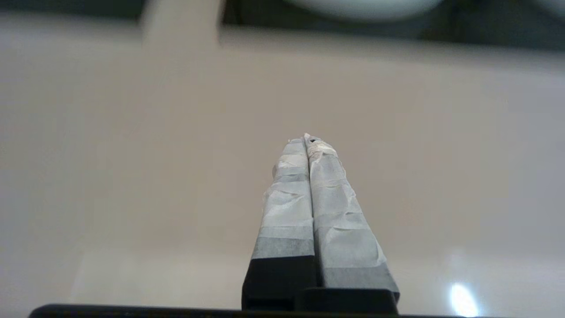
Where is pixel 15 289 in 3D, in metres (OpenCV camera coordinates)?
(-0.205, 0.099, 0.215)

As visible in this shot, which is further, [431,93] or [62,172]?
[431,93]

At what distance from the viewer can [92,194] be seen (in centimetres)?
24.8

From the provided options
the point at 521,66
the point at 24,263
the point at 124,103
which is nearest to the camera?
the point at 24,263

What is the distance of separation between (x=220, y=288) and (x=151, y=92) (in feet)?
0.669

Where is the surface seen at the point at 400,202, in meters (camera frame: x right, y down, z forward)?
(0.109, 0.039, 0.261)

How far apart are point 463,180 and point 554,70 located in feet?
0.669

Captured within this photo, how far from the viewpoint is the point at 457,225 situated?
25.6 cm

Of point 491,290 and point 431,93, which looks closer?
point 491,290

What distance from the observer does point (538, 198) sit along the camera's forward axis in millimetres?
272

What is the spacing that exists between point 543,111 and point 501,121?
0.180 feet

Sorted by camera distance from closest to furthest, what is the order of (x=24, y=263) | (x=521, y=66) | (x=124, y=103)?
1. (x=24, y=263)
2. (x=124, y=103)
3. (x=521, y=66)

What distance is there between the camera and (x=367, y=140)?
0.933 ft

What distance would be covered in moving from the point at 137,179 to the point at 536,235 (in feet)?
1.216

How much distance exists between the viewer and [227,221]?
0.246 meters

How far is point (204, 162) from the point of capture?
266 millimetres

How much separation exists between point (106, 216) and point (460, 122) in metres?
0.357

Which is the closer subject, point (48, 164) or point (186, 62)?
point (48, 164)

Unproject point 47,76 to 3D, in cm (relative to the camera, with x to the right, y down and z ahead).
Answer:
(-24.4, -8.7, 29.0)

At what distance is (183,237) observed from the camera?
0.779 ft

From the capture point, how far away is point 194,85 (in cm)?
29.8

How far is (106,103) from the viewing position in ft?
0.930

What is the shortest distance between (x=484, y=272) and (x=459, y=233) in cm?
3.6
